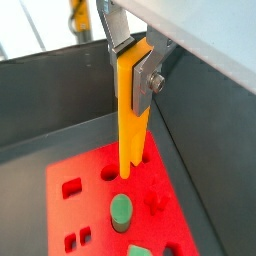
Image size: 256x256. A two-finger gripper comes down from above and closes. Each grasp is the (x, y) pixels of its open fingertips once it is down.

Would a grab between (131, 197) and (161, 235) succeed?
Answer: No

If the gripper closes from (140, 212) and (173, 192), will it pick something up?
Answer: Yes

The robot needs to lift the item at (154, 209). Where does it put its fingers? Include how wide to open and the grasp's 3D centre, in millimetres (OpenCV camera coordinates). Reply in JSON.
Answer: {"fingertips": [[143, 212], [170, 187]], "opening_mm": 60, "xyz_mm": [55, 93, 268]}

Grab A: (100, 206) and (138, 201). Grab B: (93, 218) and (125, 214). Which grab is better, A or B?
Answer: A

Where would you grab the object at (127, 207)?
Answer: [[104, 215], [136, 216]]

